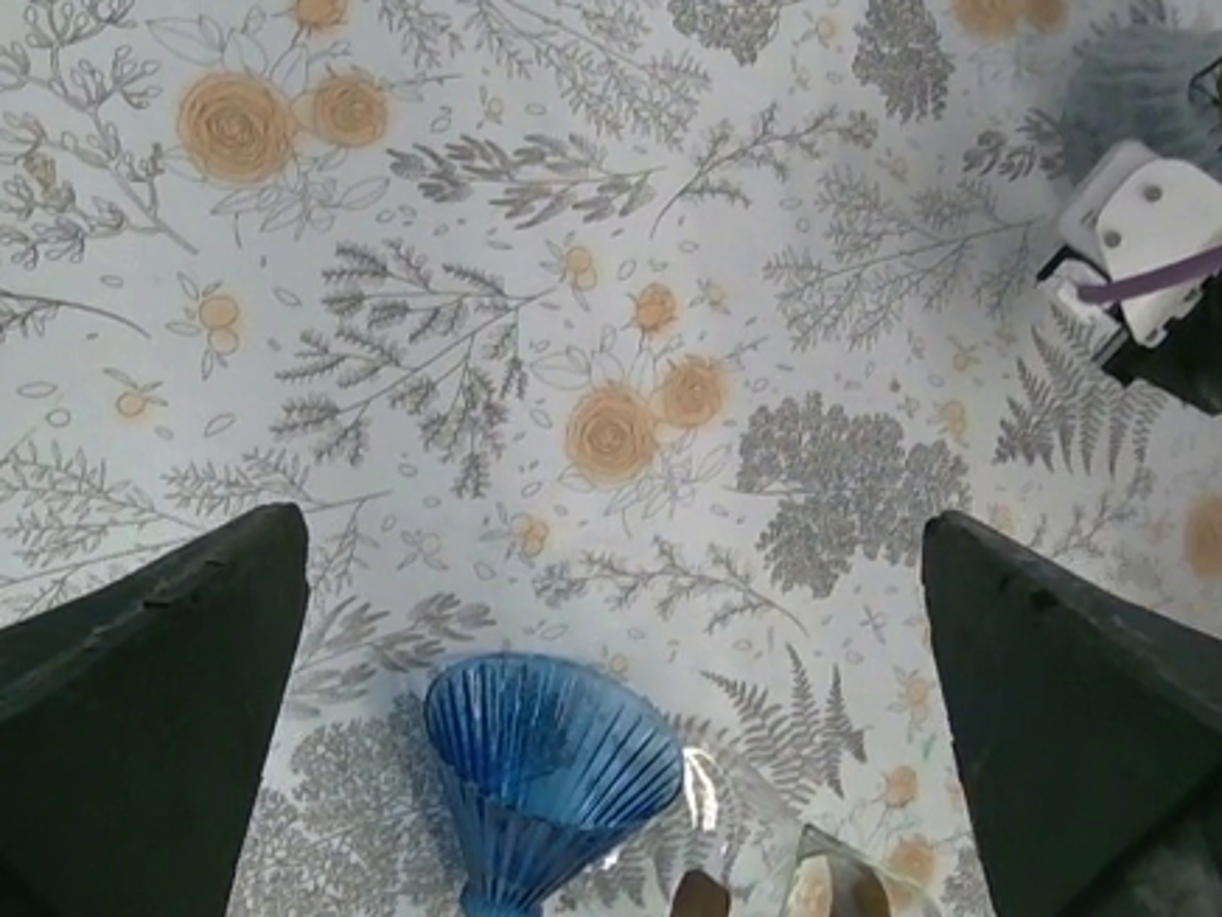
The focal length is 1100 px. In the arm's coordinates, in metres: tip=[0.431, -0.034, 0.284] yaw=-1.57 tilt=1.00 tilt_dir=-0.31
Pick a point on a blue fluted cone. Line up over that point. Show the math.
Blue fluted cone: pixel (547, 786)
Where the gripper would land: (289, 483)
Error right in the image ≈ 0.098 m
Error up in the image ≈ -0.116 m
Image right, in the arm's axes = (cos(yaw), sin(yaw)) = (cos(-1.57), sin(-1.57)) = (0.001, -1.000)
Image up, in the arm's axes = (-sin(yaw), cos(yaw)) = (1.000, 0.001)
Move = error right * image right + error up * image up = 0.098 * (0.001, -1.000) + (-0.116) * (1.000, 0.001) = (-0.116, -0.098) m
New position = tip + move = (0.431, -0.034) + (-0.116, -0.098) = (0.315, -0.132) m
Length of the move = sqrt((-0.116)^2 + (-0.098)^2) = 0.152 m
Already lined up (within 0.02 m)? 0.152 >= 0.02, so no
